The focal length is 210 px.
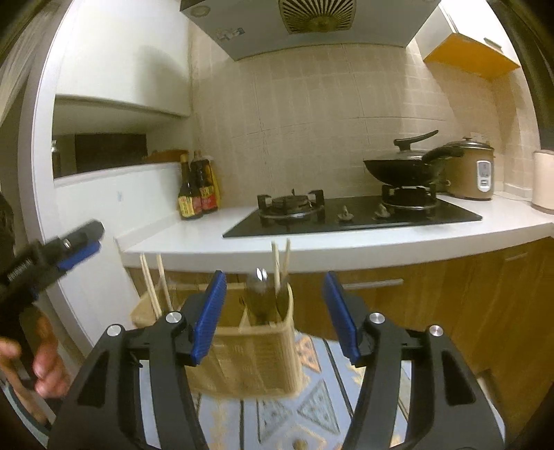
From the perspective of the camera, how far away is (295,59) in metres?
0.786

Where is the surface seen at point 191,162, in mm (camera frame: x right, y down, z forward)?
(-374, -280, 865)

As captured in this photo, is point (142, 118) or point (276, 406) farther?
point (142, 118)

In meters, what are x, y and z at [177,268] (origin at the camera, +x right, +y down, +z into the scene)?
(-0.249, 0.107, 0.490)

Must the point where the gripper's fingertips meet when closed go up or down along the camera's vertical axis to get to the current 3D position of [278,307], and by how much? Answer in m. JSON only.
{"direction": "down", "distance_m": 0.051}

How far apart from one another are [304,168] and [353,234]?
566 millimetres

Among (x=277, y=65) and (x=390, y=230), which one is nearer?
(x=390, y=230)

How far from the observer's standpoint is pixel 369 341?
0.067m

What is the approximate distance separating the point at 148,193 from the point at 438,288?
0.957 m

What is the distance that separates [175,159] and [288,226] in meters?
0.670

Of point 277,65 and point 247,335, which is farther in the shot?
point 277,65

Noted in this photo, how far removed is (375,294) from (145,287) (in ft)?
2.147

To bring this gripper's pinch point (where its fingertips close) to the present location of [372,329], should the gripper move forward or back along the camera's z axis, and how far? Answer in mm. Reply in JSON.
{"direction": "back", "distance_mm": 59}

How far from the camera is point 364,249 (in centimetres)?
38.3

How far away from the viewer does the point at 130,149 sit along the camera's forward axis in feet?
3.014

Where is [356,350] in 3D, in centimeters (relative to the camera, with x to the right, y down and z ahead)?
(2.9, 4.5, 6.4)

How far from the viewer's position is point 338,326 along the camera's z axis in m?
0.086

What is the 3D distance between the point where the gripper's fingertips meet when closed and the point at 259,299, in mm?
105

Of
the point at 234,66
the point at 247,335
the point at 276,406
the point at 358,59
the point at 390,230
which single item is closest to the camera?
the point at 247,335

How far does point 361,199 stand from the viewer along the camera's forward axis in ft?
2.507

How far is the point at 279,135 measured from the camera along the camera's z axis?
0.916m

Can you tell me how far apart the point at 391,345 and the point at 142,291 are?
72.7cm

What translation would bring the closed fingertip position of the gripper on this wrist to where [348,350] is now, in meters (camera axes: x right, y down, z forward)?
(0.027, 0.012, -0.060)

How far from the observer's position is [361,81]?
0.761 meters

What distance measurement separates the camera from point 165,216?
2.554 ft

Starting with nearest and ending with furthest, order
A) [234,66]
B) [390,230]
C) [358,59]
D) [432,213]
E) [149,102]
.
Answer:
[390,230] < [432,213] < [149,102] < [358,59] < [234,66]

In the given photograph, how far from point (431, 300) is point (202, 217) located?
85.8 centimetres
